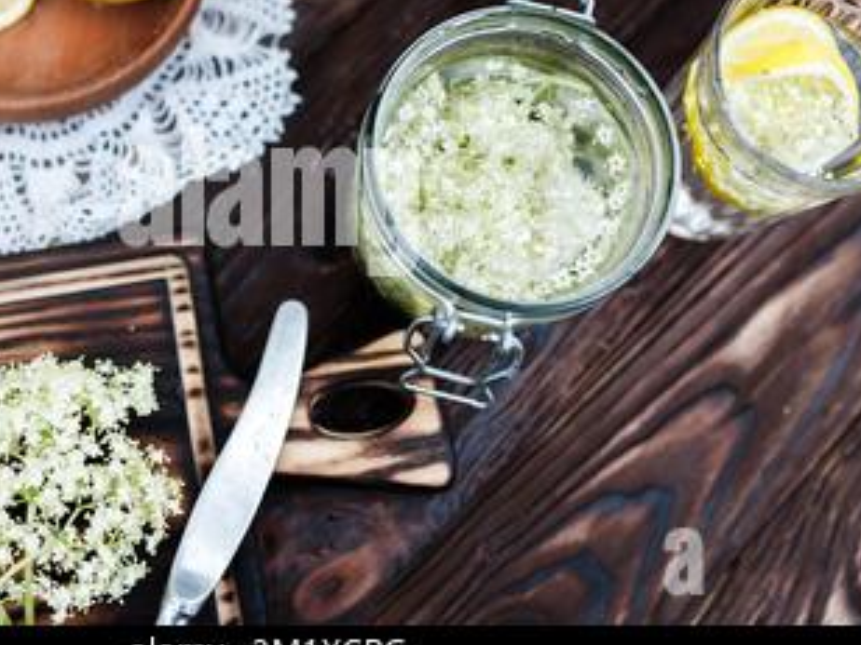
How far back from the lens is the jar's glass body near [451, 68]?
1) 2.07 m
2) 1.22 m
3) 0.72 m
3) 0.72 m
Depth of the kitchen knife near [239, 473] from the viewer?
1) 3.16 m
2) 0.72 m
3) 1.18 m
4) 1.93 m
2) 0.72 m
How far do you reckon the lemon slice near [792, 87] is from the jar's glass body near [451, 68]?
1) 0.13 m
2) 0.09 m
1) 0.13 m
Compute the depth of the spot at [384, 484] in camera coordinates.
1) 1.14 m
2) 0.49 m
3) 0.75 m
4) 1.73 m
3) 0.75 m
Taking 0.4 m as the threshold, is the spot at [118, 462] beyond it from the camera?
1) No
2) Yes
2) Yes
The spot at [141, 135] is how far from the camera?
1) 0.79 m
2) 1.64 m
1) 0.79 m
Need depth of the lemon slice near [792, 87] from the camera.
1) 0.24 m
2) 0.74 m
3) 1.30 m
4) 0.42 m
2) 0.74 m
